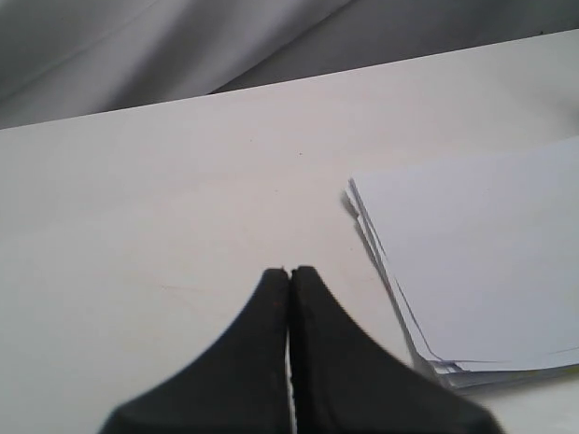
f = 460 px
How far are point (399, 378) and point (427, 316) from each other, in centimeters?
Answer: 26.4 centimeters
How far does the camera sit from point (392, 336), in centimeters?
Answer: 31.5 centimeters
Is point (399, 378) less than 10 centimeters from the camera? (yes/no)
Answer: Yes
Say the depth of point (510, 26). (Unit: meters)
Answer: 0.966 meters
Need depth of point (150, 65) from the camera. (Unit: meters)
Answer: 0.833 meters
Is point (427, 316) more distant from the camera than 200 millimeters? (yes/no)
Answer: Yes
